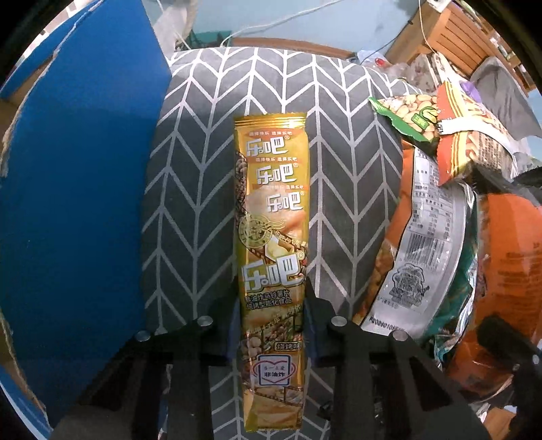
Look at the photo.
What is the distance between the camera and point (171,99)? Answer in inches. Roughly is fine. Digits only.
5
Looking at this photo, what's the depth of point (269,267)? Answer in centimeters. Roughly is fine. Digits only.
10
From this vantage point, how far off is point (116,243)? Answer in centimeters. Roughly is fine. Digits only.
9
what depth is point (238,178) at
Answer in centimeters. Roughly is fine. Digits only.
10
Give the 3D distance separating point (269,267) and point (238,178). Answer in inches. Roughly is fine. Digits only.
2
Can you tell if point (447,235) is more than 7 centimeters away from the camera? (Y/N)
Y
